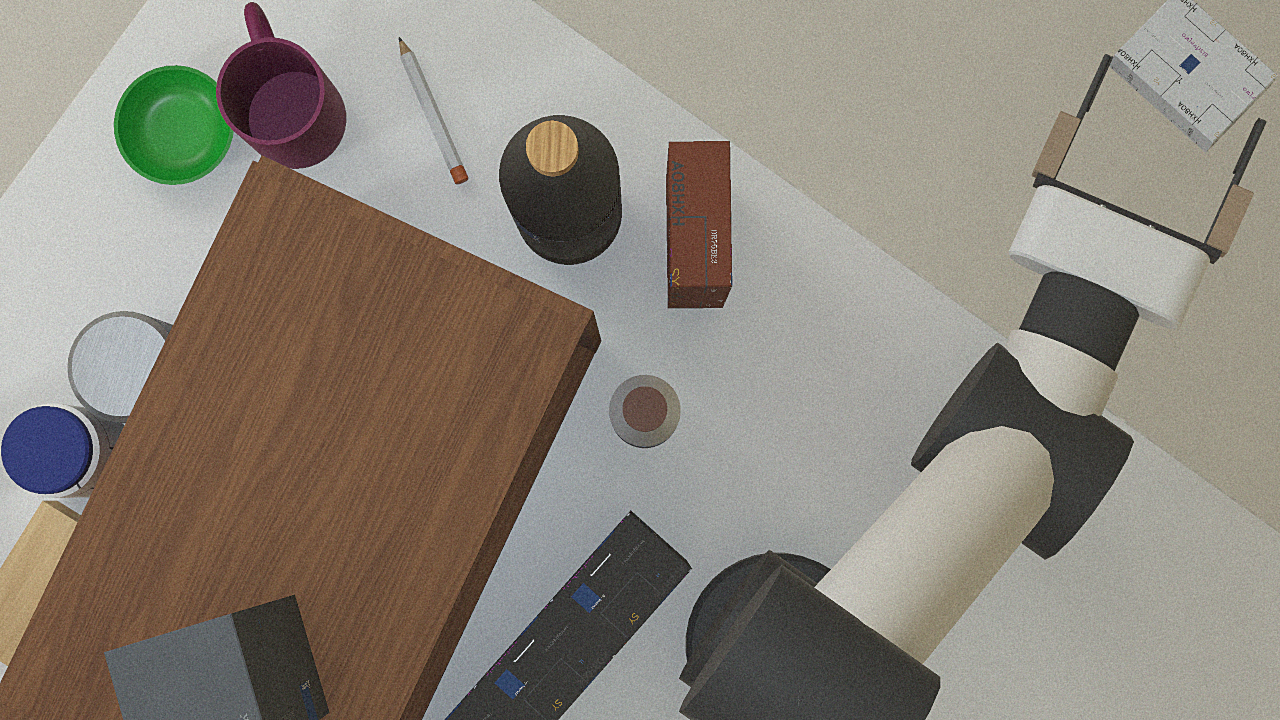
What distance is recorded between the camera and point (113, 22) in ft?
8.215

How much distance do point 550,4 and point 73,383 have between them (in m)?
1.155

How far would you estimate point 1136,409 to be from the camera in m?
2.477

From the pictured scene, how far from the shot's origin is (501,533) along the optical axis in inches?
61.25

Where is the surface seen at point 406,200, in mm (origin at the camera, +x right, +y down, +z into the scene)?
(-166, -114, 1579)

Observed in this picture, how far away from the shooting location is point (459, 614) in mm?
1552

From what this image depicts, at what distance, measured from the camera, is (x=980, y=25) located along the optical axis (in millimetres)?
2503

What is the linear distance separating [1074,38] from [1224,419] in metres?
0.460

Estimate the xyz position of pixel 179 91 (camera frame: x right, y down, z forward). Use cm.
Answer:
(-32.8, -19.1, 157.9)

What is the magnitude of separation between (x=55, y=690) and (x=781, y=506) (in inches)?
20.70

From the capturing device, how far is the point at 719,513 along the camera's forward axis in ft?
5.138

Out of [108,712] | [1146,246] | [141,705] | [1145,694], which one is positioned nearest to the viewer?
[141,705]

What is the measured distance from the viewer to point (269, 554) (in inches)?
51.21

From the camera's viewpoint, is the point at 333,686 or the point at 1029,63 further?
the point at 1029,63

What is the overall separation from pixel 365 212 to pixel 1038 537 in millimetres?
477

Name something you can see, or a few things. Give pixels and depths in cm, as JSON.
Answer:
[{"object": "jar", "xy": [58, 450], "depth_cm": 144.5}]

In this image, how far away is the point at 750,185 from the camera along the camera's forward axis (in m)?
1.580
